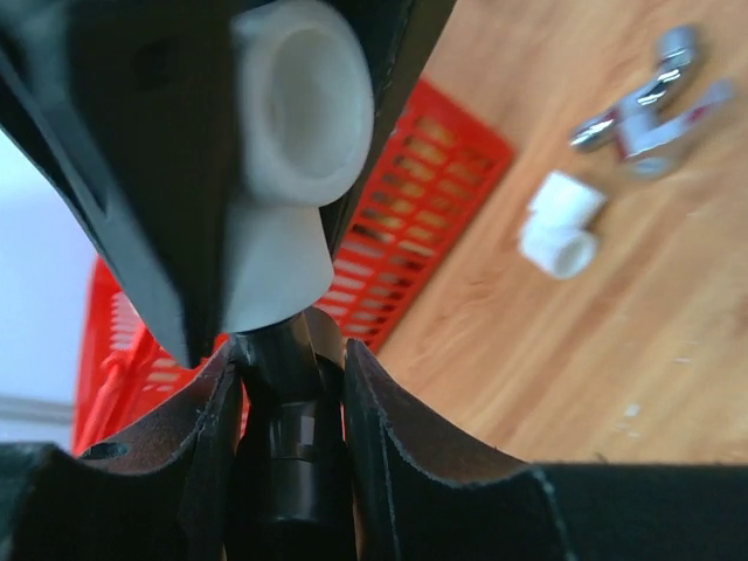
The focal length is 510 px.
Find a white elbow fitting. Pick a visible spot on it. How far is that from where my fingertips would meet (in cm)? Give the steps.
Where the fingertips would meet: pixel (296, 344), depth ≈ 14.9 cm
White elbow fitting: pixel (559, 246), depth ≈ 31.7 cm
Forward = object depth - fingertip depth = 31.7 - 14.9 = 16.8 cm
Right of the fingertips ≈ 16.4 cm
Down from the fingertips ≈ -4.2 cm
Total distance = √(forward² + right² + down²) = √(16.8² + 16.4² + (-4.2)²) = 23.9 cm
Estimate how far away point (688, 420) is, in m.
0.261
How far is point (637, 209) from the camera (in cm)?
31.0
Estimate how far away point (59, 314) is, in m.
0.735
